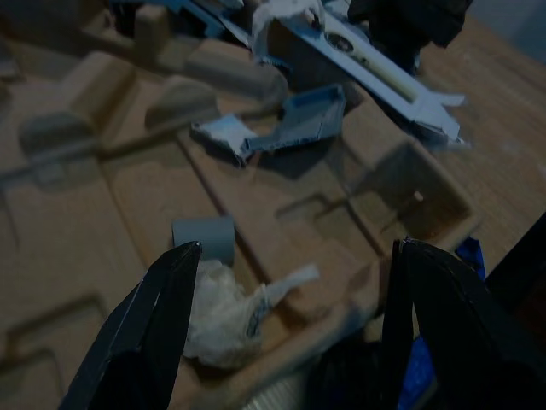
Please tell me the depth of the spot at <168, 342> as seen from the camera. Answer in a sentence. The camera sees the spot at <168, 342> at a depth of 7.8 centimeters.
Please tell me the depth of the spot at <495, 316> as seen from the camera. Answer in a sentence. The camera sees the spot at <495, 316> at a depth of 6.8 centimeters.
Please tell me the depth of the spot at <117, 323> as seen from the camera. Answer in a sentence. The camera sees the spot at <117, 323> at a depth of 7.0 centimeters.
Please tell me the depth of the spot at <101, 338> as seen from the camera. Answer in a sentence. The camera sees the spot at <101, 338> at a depth of 6.8 centimeters.
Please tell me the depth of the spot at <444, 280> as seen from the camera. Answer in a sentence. The camera sees the spot at <444, 280> at a depth of 8.1 centimeters.
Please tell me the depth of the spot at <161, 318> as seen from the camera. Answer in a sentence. The camera sees the spot at <161, 318> at a depth of 7.4 centimeters.
